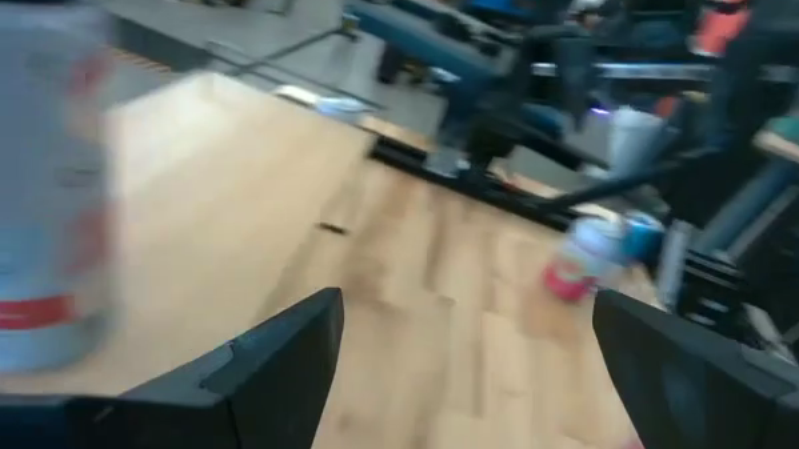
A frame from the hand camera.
Measured at the fingertips, my distance to the white canned beverage near <58, 305> is 172 millimetres.
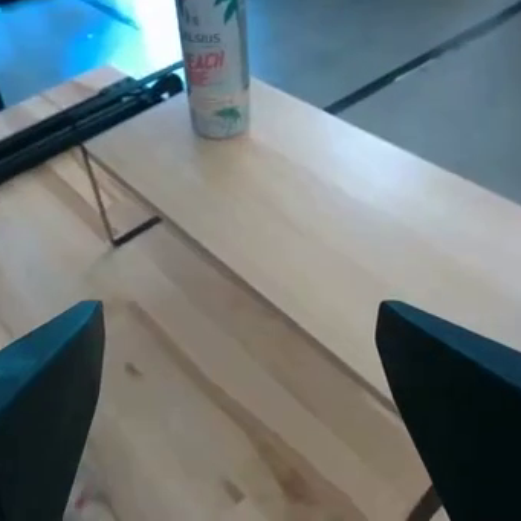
Measured at the fingertips, my distance to the can near <220, 32> is 346 millimetres.
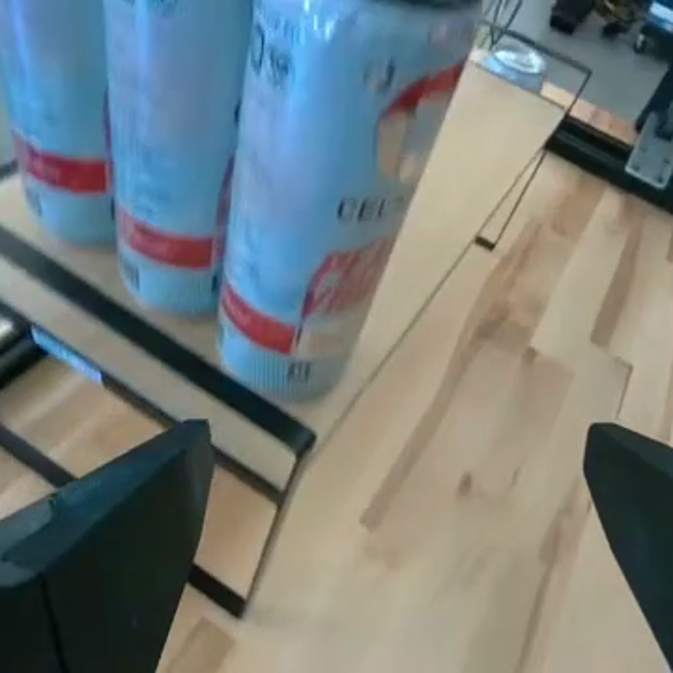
Measured at the fingertips, my distance to the white canned beverage near <176, 38> is 133 millimetres.
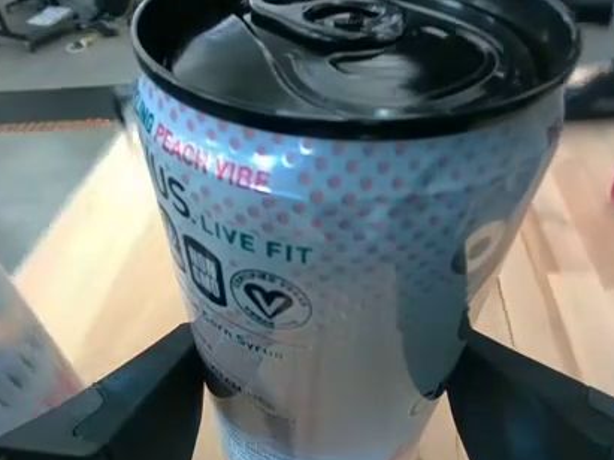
Measured at the fingertips, my distance to the dark lid near <398, 63> is 64 millimetres.
